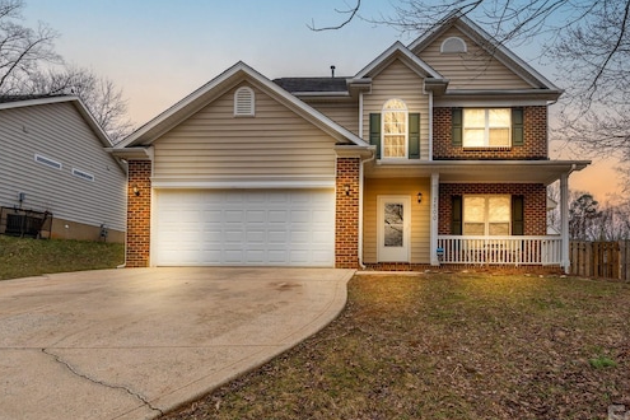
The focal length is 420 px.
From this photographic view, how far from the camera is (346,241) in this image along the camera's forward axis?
1071 centimetres

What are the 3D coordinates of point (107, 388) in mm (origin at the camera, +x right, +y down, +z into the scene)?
(-1562, 1350, 3240)

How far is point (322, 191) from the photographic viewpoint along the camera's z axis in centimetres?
1101

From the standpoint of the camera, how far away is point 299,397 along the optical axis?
10.2 ft

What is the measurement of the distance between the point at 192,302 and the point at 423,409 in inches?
164

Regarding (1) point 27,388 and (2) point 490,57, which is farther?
(2) point 490,57

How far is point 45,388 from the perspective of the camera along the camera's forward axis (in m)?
3.25

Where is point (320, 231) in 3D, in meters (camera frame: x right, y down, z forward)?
(0.15, 0.54, 10.93)

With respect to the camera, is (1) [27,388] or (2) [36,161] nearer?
(1) [27,388]

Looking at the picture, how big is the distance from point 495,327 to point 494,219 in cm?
922

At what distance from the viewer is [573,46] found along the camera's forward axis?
13.9ft

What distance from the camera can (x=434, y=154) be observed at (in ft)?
44.0

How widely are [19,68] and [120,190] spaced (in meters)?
13.8

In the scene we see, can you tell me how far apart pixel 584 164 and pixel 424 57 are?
610cm

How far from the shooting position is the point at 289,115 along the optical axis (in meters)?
11.2

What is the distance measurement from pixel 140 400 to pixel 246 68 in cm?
957

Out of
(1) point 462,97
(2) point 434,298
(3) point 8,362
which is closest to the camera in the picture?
(3) point 8,362

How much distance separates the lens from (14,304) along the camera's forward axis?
6178 millimetres

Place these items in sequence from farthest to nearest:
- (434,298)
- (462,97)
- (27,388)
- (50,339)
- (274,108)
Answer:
(462,97) > (274,108) > (434,298) > (50,339) > (27,388)

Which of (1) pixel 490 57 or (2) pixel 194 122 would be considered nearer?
(1) pixel 490 57

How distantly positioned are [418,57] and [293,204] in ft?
20.6

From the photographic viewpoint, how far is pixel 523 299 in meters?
6.28

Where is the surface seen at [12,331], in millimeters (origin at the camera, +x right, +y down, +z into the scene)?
(-3351, 1346, 4797)
